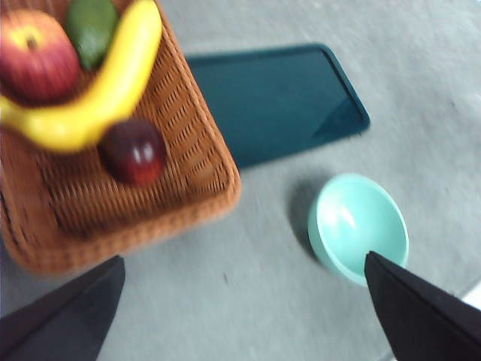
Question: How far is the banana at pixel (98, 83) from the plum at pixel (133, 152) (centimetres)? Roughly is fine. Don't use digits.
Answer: Nine centimetres.

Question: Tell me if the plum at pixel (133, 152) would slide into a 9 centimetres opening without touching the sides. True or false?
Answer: True.

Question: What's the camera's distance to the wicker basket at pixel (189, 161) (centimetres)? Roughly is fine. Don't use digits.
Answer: Thirty-seven centimetres.

